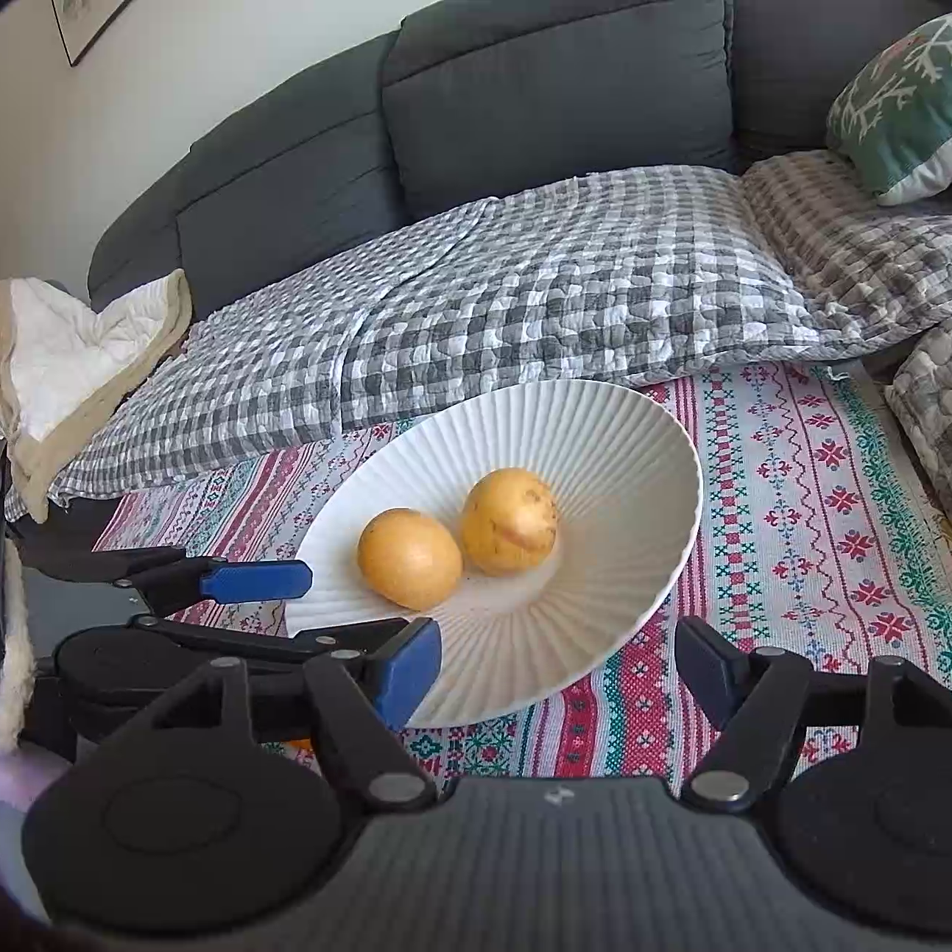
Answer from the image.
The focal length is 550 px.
Judging by the image, how wide do you think the speckled yellow fruit at 408,556 is, in cm? Roughly is fine. Number only.
5

Estimate the distance between the camera and the white ribbed plate at 621,467. (in cm) Roughly is fine. Number only.
27

The grey checked quilt at 633,277 — depth, in cm? Roughly is fine. Number only.
36

Find the distance between the white ribbed plate at 621,467 and the grey checked quilt at 633,277. (in cm) Roughly is fine. Number only.
17

